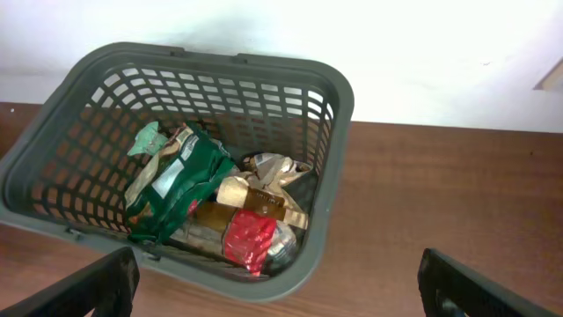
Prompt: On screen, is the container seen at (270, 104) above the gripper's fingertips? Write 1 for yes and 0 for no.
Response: 1.

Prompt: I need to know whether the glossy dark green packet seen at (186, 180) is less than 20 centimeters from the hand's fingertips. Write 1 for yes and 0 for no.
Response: 0

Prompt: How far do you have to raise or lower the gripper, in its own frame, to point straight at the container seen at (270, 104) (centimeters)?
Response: Down by 4.5 centimeters.

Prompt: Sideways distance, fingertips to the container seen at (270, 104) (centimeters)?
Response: Left by 1.7 centimeters.

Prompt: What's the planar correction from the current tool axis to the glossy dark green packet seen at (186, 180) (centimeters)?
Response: Left by 14.4 centimeters / down by 14.3 centimeters.

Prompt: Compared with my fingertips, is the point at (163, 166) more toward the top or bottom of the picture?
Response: Top.

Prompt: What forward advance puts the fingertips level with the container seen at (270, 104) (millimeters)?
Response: 392 millimeters.

